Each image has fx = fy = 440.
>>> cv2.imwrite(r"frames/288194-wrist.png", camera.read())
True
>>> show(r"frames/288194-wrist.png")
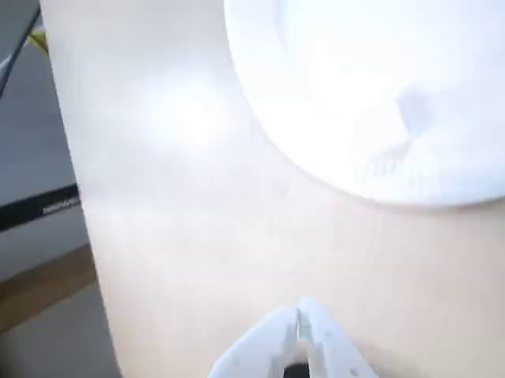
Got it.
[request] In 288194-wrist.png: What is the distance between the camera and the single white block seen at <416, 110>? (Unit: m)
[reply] 0.187
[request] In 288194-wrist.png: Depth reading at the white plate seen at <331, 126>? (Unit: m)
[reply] 0.212
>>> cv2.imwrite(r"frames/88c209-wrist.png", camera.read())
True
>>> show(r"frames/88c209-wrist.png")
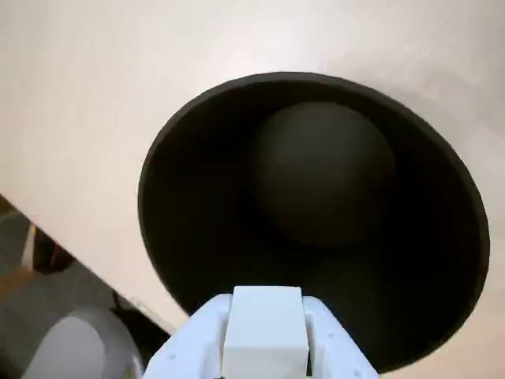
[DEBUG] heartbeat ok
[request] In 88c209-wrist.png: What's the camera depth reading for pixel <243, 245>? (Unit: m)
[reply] 0.253
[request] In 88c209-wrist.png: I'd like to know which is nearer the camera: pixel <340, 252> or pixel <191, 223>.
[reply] pixel <191, 223>
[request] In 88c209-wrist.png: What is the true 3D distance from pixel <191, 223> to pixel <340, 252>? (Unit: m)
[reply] 0.093
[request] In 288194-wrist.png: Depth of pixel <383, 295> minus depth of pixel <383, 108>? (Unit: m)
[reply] 0.032
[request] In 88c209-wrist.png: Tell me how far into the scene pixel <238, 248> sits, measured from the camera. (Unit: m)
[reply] 0.248
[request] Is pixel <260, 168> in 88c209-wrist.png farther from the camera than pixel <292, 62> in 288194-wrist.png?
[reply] Yep.
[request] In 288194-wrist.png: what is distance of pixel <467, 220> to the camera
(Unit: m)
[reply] 0.191
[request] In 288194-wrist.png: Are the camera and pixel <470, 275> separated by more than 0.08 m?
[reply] Yep.
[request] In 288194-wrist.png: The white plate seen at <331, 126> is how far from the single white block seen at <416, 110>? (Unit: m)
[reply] 0.045
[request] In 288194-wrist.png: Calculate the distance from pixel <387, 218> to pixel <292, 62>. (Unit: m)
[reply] 0.093
